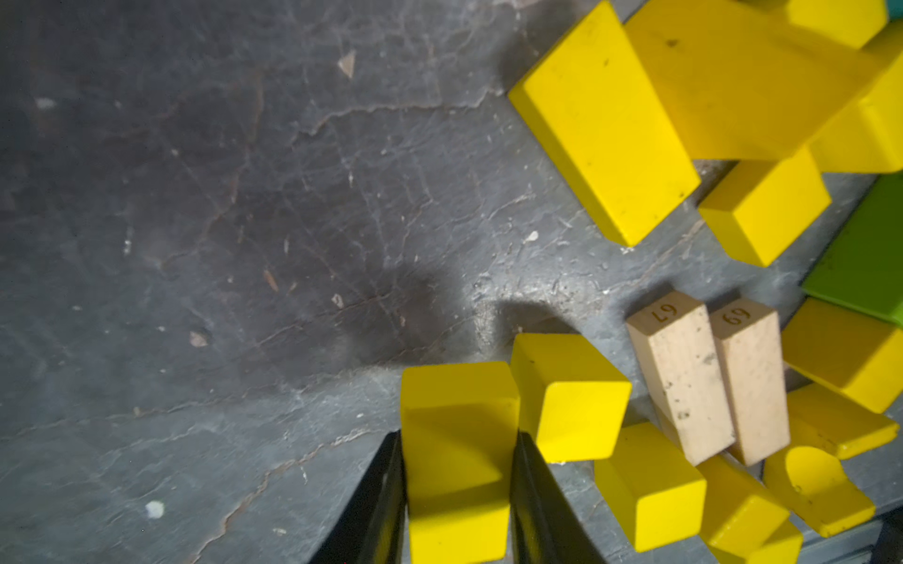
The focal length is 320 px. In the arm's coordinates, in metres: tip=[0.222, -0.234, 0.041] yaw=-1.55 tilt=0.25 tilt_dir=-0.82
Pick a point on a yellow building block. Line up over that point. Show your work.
Yellow building block: pixel (459, 390)
Going straight down, the gripper lands at: (455, 452)
Offset right in the picture ≈ 0.001 m
Offset up in the picture ≈ 0.025 m
Picture right, in the arm's axes = (cos(yaw), sin(yaw)) = (cos(-1.55), sin(-1.55)) = (0.021, -1.000)
Picture up, in the arm's axes = (-sin(yaw), cos(yaw)) = (1.000, 0.021)
Move = offset right · picture right + offset up · picture up = 0.001 · (0.021, -1.000) + 0.025 · (1.000, 0.021) = (0.025, 0.000) m
New position = tip + move = (0.222, -0.234) + (0.025, 0.000) = (0.247, -0.234) m
Distance to move = √(0.025² + 0.000²) = 0.025 m
Already lined up (within 0.02 m)? 0.025 ≥ 0.02, so no
